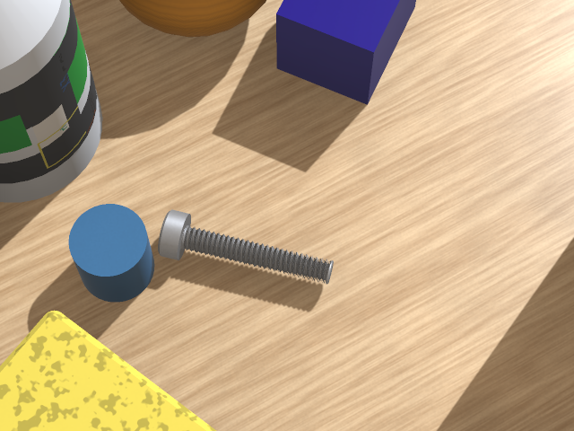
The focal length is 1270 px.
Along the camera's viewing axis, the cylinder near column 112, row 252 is 38.3 centimetres out.
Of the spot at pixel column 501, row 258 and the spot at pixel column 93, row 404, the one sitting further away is the spot at pixel column 501, row 258.
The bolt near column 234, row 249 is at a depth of 39.7 centimetres.
